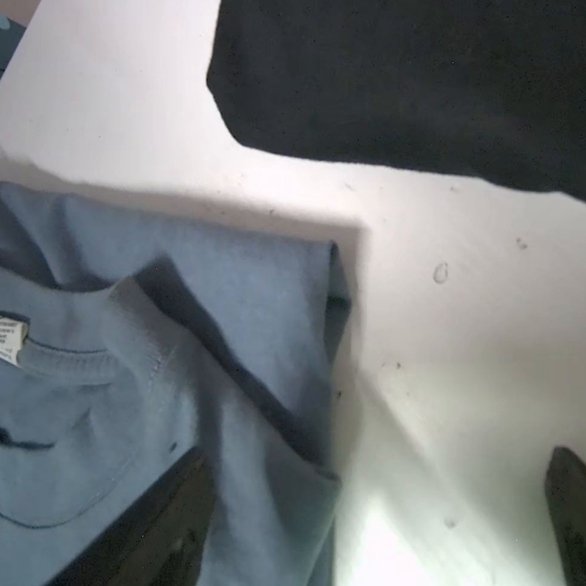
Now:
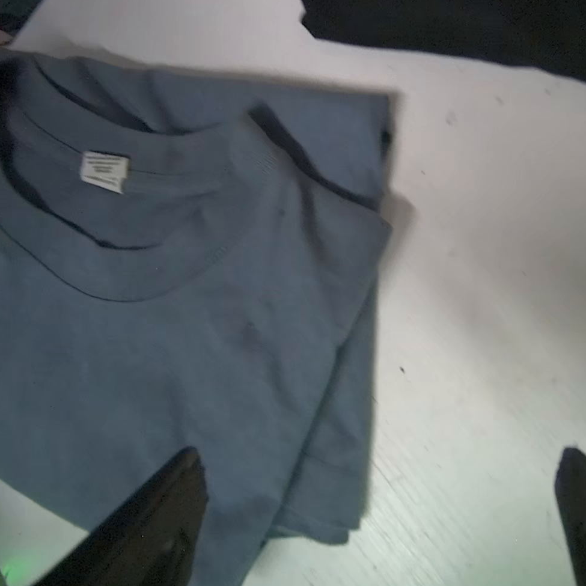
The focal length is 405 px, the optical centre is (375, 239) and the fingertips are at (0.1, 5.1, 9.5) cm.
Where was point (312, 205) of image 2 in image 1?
[218, 433]
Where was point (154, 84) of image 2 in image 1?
[66, 215]
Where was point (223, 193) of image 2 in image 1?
[114, 391]
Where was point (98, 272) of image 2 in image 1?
out of view
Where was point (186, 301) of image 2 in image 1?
[71, 546]
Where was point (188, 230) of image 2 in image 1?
[73, 444]
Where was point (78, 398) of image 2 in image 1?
out of view
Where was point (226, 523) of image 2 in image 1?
out of view
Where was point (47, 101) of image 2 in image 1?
out of view
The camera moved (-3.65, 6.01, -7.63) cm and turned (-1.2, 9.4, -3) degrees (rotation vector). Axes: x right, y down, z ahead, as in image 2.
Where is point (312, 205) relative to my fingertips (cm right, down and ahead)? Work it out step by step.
Match in image 1: (218, 433)
Lens distortion: small
Without the rotation = (218, 433) rotated by (1.2, -9.4, 3) degrees = (127, 428)
Disparity in y = 428 - 205 = 223 px
Pixels from centre = 428 - 239 = 189 px
Depth = (focal length * move down - pixels from centre * move ahead) / disparity = (405 * 6.01 - 189 * (-7.63)) / 223 = (2434.05 - (-1442.07)) / 223 = 3876.12 / 223 = 17.4 cm
Right of the camera = (x - centre x) * depth / focal length = (312 - 375) * 17.4 / 405 = -2.7 cm
Down from the camera = (y - centre y) * depth / focal length = (205 - 239) * 17.4 / 405 = -1.5 cm
From the fingertips = (right, down, depth) - fingertips = (-2.7, -1.5, 17.4) - (0.1, 5.1, 9.5) = (-2.8, -6.6, 7.9) cm
Would the fingertips close on that exact spot? no
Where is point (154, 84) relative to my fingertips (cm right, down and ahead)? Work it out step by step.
Match in image 1: (66, 215)
Lens distortion: small
Without the rotation = (66, 215) rotated by (1.2, -9.4, 3) degrees = (-54, 181)
Disparity in x = -54 - 154 = -208 px
Pixels from centre = -54 - 375 = -429 px
Depth = (focal length * move right - pixels from centre * move ahead) / disparity = (405 * (-3.65) - (-429) * (-7.63)) / (-208) = (-1478.25 - 3273.27) / (-208) = -4751.52 / (-208) = 22.8 cm
Right of the camera: about -12.5 cm
Down from the camera: about -8.2 cm
From the fingertips = (right, down, depth) - fingertips = (-12.5, -8.2, 22.8) - (0.1, 5.1, 9.5) = (-12.6, -13.3, 13.3) cm
Would the fingertips close on that exact spot? no
